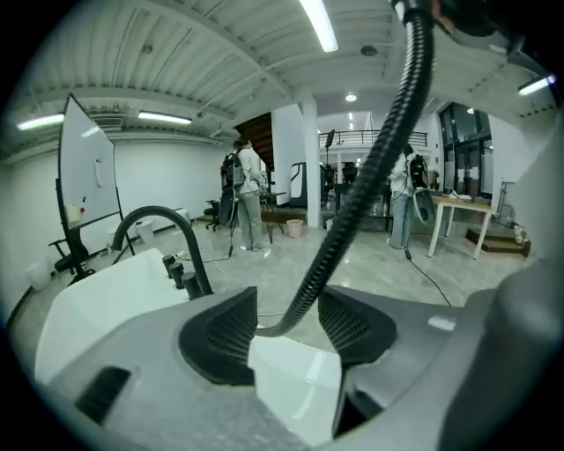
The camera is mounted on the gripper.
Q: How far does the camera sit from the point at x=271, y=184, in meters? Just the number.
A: 3.986
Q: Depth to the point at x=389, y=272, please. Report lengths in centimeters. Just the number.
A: 114.2
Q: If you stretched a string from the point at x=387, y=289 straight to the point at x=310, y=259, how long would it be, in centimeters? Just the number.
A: 86.7
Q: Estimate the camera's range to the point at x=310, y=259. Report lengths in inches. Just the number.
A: 60.9
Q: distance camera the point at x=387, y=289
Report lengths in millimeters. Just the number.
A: 945
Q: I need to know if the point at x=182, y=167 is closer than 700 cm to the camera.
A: Yes.
